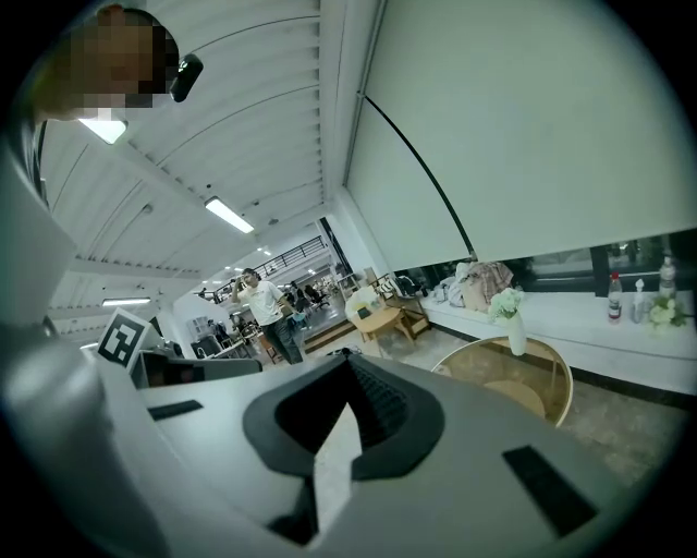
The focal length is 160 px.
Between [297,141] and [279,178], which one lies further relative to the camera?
[279,178]

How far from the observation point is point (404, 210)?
1.695 meters

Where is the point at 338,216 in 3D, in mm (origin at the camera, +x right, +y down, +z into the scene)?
(-226, -1309, 3579)

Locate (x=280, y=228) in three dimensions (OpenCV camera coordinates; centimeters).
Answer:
(-162.8, -111.0, 371.9)

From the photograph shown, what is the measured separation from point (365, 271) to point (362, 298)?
2.091 feet

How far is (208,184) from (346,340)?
327.7cm

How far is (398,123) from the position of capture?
1.081m

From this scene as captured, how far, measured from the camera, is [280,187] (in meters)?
2.554

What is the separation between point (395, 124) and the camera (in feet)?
3.643

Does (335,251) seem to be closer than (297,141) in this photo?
No

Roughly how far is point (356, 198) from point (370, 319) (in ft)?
6.730

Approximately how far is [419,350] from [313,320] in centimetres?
331.4

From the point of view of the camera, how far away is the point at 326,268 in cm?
446.0

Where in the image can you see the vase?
(514, 328)

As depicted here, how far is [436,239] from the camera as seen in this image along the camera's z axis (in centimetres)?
145.3

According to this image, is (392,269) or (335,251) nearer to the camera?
(392,269)

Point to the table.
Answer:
(561, 371)

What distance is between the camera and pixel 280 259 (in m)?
4.440

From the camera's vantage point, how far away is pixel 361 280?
162.76 inches
